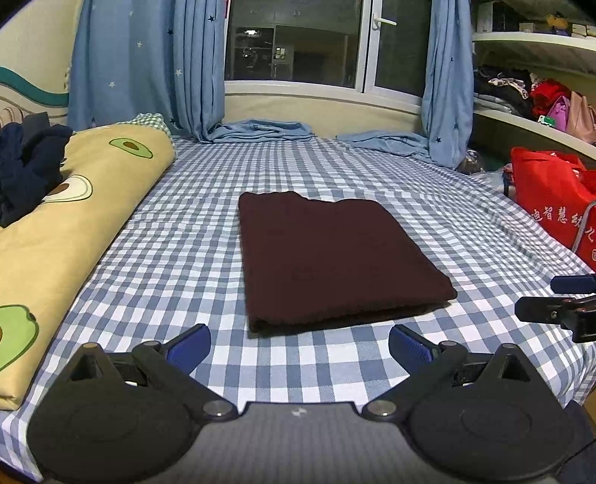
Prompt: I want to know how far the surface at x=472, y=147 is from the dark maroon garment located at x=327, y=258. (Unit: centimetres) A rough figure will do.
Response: 139

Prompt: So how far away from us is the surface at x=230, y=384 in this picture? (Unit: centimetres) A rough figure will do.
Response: 24

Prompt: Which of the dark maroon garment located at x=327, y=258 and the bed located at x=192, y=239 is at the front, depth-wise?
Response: dark maroon garment

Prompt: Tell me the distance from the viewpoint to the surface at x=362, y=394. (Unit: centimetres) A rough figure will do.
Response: 24

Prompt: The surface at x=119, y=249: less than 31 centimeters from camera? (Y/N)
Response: N

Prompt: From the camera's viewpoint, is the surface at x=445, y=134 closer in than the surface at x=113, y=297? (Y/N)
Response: N

